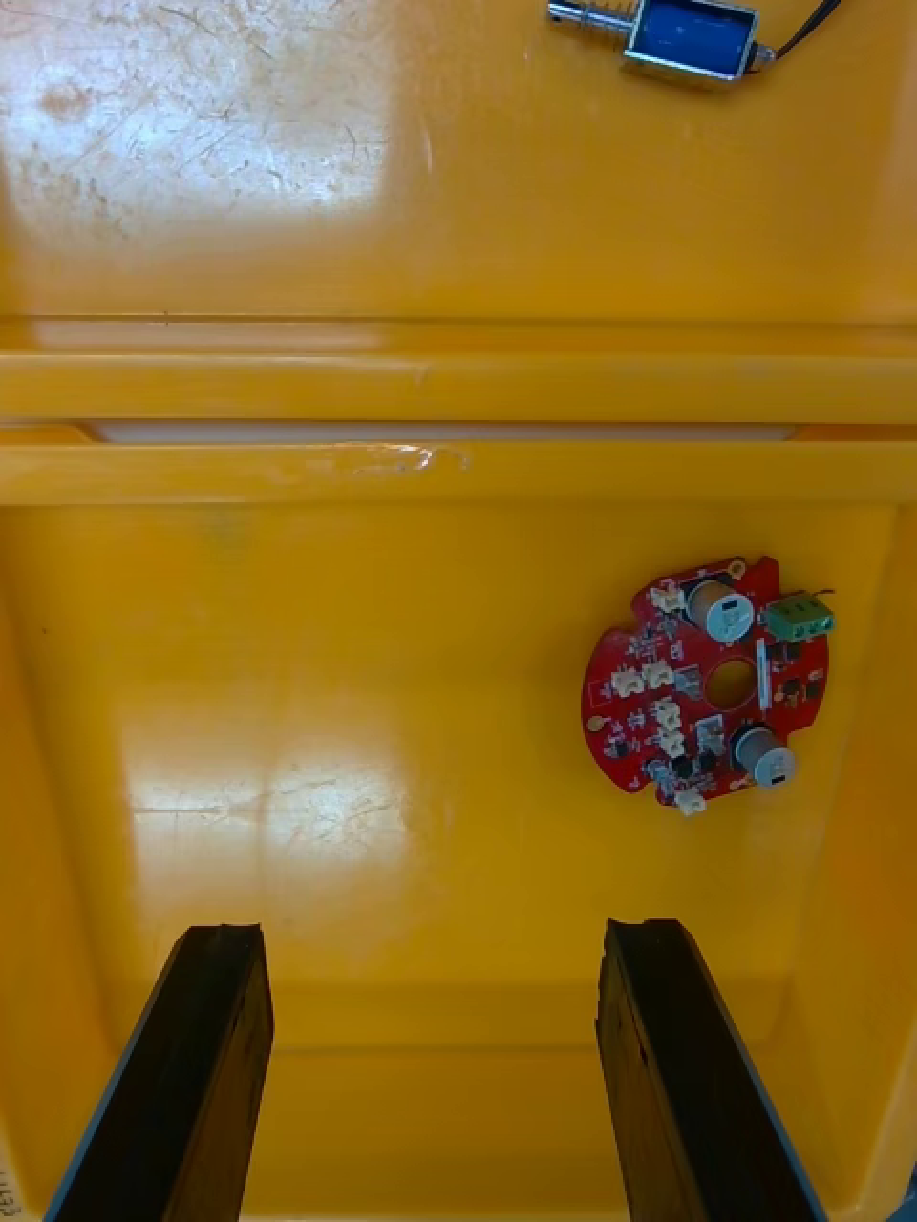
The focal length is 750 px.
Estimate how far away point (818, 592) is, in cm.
25.6
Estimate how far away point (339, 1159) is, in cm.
30.7
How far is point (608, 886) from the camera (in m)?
0.302
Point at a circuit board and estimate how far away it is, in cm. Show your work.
Location: (650, 701)
Opposite edges: (607, 775), (766, 617)
Span in pixels = √((766 - 607)² + (775 - 617)²) = 224 px
True span ≈ 7.7 cm
Depth = focal length · true span / span in pixels = 750 · 7.7 / 224 = 25.8 cm
